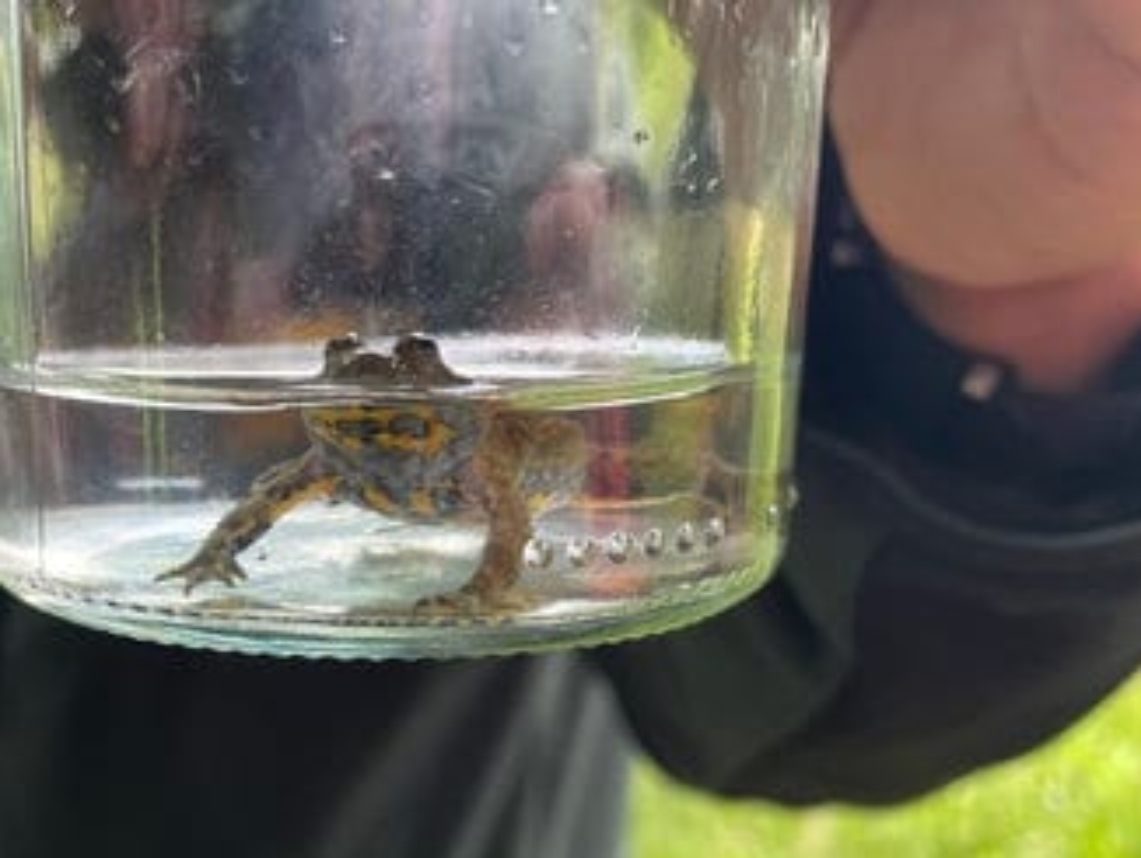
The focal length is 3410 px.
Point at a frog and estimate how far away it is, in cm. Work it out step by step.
Location: (411, 467)
Endpoints: (159, 576), (586, 453)
Span in the image = √((586 - 159)² + (576 - 453)²) = 444 px
Actual span ≈ 4.1 cm
Depth = focal length × actual span / span in the image = 3410 × 4.1 / 444 = 31.5 cm
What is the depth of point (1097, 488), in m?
0.39
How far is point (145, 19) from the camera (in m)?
0.33
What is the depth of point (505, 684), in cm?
46.6
